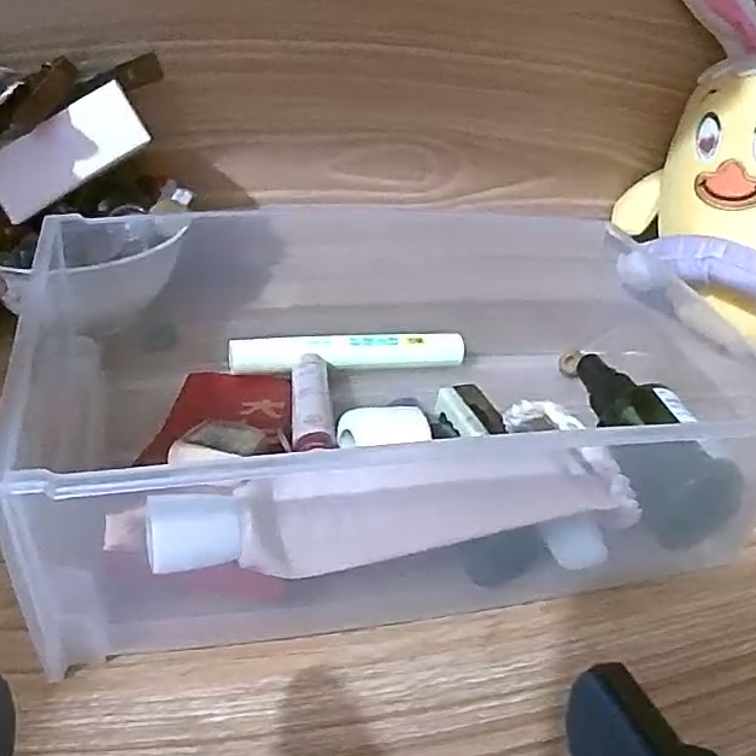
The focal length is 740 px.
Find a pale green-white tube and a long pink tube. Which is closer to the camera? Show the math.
Pale green-white tube: pixel (347, 351), depth ~ 32.2 cm
Long pink tube: pixel (390, 523), depth ~ 19.4 cm
Depths: 19.4 < 32.2
Answer: long pink tube
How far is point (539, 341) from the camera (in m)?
0.36
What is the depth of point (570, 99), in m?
0.39
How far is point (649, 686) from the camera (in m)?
0.21
